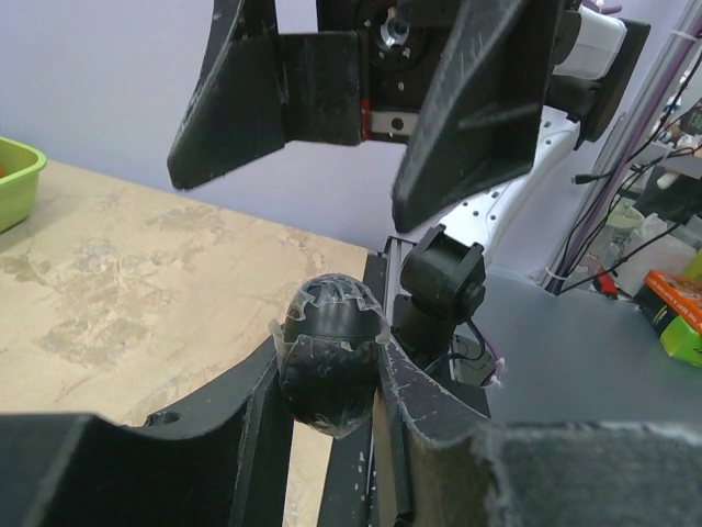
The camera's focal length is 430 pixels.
By how much does the camera's distance to the point at (77, 157) exceed its distance to the point at (519, 80)?
Answer: Approximately 0.613 metres.
Which one's further back, the point at (178, 222) or the point at (196, 121)?
Answer: The point at (178, 222).
what depth is the point at (167, 116) at
Answer: Approximately 0.711 metres.
Tell me the distance from the camera to the point at (276, 225).
Answer: Approximately 0.726 metres.
what depth is the point at (587, 417) at
Answer: Approximately 0.495 metres.
What's the distance between the point at (519, 80) and the point at (178, 222)?
Answer: Approximately 0.602 metres.
